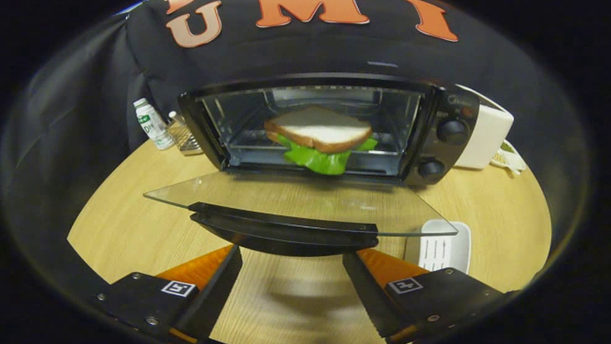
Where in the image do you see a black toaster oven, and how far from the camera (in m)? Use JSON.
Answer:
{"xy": [435, 132], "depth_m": 0.184}

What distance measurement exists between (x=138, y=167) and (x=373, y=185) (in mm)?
565

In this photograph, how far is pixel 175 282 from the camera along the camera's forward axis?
7.1 centimetres

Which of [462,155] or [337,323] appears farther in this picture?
[462,155]

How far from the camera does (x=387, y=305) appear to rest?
6.5 centimetres

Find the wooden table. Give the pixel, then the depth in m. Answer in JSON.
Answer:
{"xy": [126, 219], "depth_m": 0.275}

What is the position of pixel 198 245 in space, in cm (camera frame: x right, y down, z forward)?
(-14.8, 11.8, 23.7)

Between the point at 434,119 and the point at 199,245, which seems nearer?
the point at 434,119

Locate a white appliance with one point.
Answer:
[488,132]

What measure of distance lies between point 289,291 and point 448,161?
260 millimetres

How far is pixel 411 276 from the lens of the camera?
0.089 meters

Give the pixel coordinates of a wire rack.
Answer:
(185,135)

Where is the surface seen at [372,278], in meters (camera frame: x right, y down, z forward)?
(0.038, 0.066, 0.093)

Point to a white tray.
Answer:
(441, 250)

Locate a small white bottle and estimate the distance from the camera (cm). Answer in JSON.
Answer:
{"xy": [151, 124], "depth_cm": 42.1}

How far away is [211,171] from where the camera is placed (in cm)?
36.0

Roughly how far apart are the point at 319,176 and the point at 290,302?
0.659 feet

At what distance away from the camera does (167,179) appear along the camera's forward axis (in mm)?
355

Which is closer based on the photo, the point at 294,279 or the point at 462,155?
the point at 294,279

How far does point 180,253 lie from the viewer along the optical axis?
0.227 m

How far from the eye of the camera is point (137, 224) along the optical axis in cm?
26.7

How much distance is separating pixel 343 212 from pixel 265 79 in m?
0.211

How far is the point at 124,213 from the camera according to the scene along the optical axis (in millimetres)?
288
